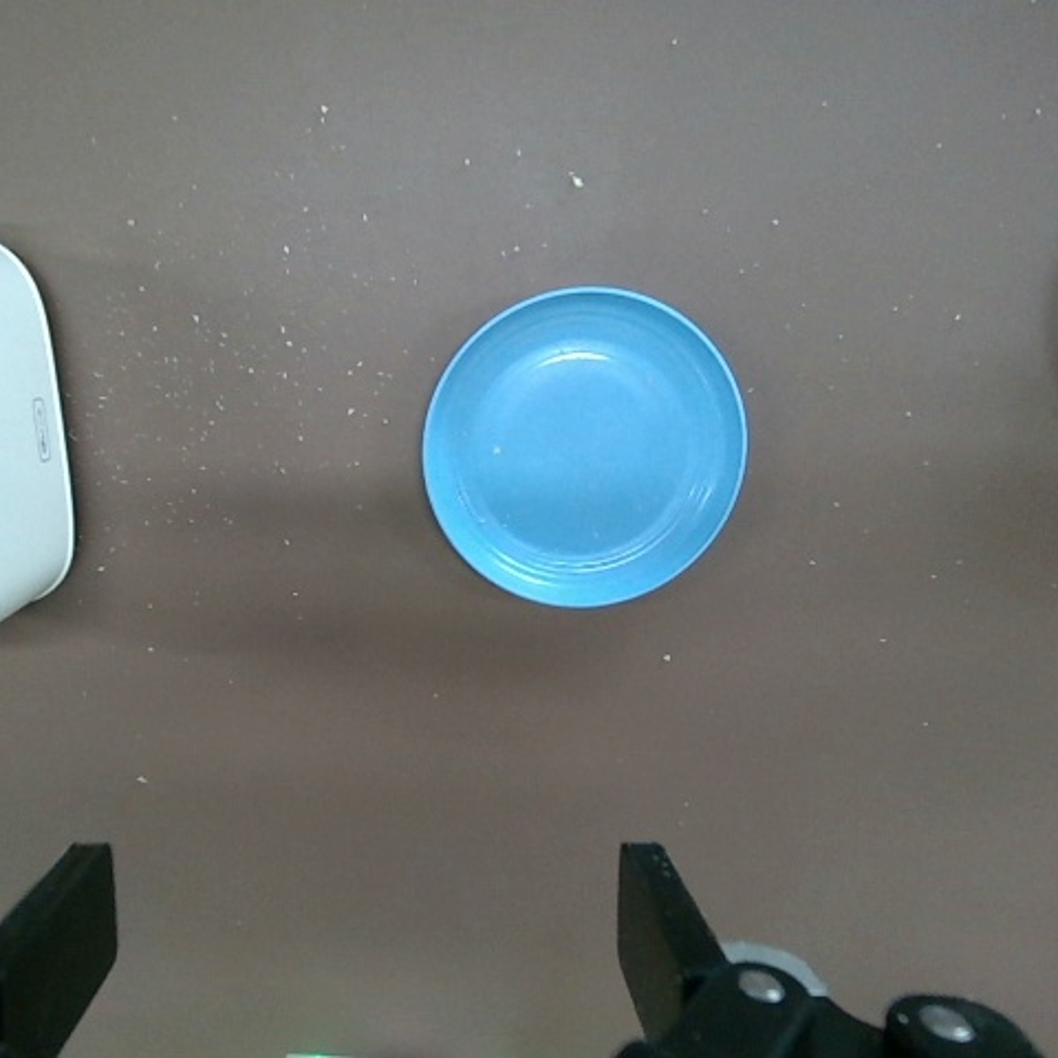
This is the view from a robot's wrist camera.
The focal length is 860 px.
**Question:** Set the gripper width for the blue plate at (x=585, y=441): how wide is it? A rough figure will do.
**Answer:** 197 millimeters

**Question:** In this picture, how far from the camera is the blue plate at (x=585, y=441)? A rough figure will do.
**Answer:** 538 millimeters

